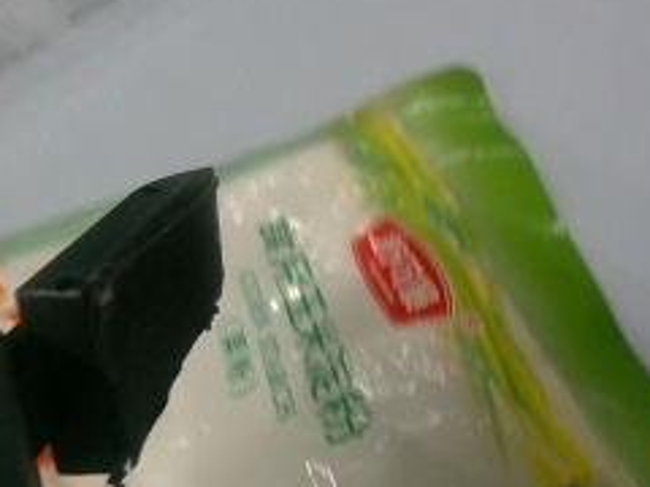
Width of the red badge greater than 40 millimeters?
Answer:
no
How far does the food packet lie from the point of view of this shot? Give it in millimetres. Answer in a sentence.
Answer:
From where the picture was taken, the food packet is about 147 millimeters away.
